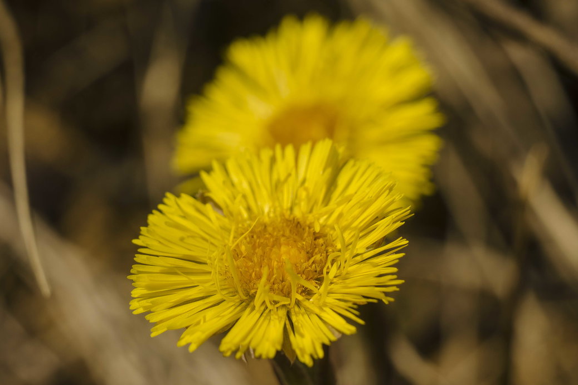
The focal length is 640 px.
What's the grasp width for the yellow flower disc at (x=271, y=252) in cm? 2.7cm
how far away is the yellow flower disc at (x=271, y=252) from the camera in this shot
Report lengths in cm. 6.1cm
